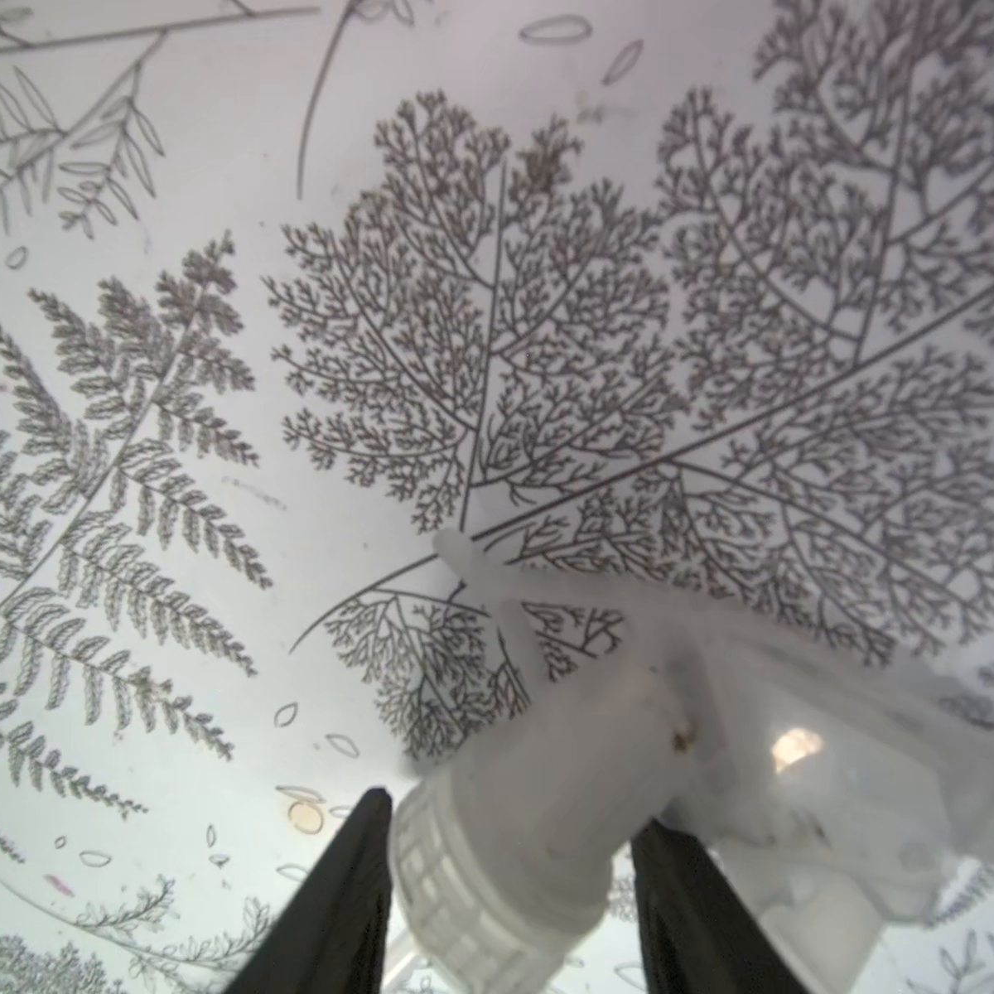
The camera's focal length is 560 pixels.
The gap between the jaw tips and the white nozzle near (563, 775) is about 2.6 centimeters.
